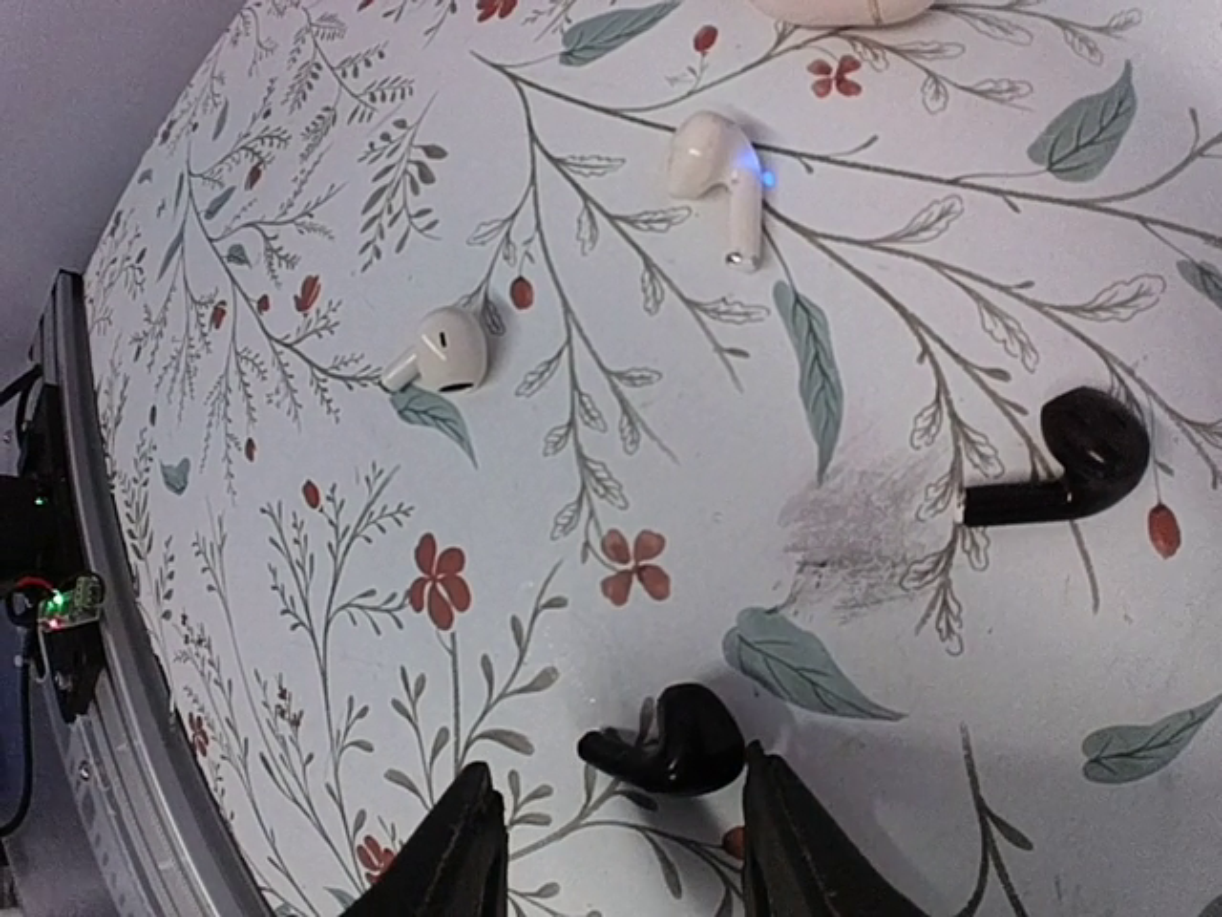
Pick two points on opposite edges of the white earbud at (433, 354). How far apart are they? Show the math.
Physical size ≈ 1.6 cm
Edges: (432, 388), (435, 310)
Apparent size = √((435 − 432)² + (388 − 310)²) = 78 px
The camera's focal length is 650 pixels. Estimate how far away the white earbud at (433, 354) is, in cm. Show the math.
Depth = focal length × physical size ÷ apparent size = 650 × 1.6 ÷ 78 = 13.3 cm
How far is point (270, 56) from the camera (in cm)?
22.7
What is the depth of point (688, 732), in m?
0.10
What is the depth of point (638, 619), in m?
0.11
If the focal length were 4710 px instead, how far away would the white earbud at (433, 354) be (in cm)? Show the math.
Depth = focal length × physical size ÷ apparent size = 4710 × 1.6 ÷ 78 = 96.6 cm
